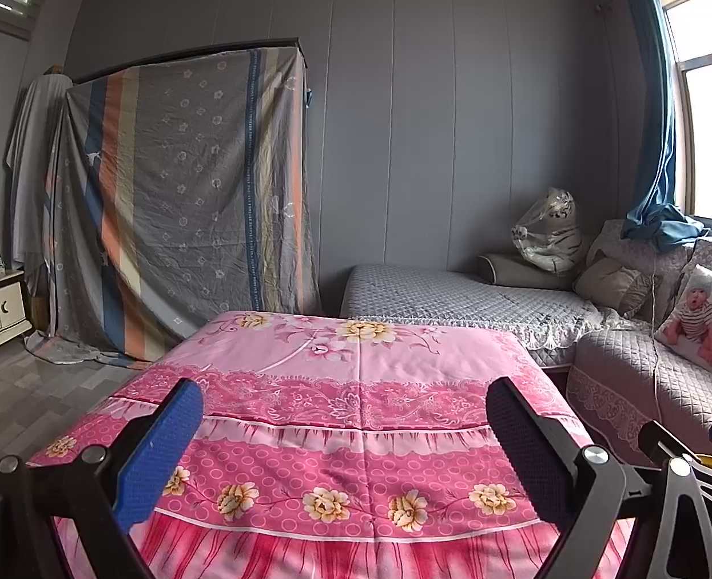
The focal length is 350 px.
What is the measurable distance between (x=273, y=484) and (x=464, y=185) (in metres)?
2.06

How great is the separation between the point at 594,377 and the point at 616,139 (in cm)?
202.8

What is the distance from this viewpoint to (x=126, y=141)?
1.42 meters

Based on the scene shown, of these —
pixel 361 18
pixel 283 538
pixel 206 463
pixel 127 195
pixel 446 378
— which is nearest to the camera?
pixel 283 538

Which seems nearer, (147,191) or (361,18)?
(147,191)

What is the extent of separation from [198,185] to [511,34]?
2.23 m

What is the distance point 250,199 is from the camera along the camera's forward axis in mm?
1525

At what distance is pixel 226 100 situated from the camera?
140.4cm

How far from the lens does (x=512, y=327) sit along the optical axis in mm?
1229

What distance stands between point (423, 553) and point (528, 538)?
0.338 ft

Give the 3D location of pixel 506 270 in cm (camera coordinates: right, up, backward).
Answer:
(86.0, 10.5, -187.4)

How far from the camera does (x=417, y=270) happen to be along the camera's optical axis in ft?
6.81

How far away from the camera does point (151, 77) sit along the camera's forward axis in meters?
1.34

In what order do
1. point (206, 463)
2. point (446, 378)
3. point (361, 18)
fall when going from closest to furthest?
point (206, 463)
point (446, 378)
point (361, 18)

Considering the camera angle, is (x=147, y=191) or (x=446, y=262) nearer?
(x=147, y=191)

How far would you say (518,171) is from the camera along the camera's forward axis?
2012 mm

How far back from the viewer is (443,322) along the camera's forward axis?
121.8cm

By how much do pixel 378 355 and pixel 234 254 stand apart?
3.756 feet

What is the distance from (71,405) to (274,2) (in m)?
2.58

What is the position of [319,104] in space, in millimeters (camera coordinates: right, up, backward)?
(-215, 1104, -1898)

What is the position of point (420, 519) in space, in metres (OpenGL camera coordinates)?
(0.064, -0.226, -0.288)

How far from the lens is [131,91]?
1354mm

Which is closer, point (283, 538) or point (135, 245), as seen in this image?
point (283, 538)
